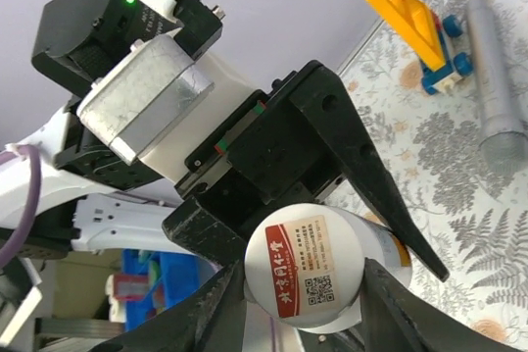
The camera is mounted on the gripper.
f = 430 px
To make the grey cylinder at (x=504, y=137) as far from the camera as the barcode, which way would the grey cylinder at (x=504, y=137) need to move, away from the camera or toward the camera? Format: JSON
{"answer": "toward the camera"}
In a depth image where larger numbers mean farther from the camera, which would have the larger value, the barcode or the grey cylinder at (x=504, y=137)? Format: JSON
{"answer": "the grey cylinder"}
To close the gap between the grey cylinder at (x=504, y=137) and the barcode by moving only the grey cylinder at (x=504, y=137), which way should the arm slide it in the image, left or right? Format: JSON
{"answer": "left"}
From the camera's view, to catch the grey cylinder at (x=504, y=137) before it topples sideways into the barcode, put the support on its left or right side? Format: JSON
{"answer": "left"}
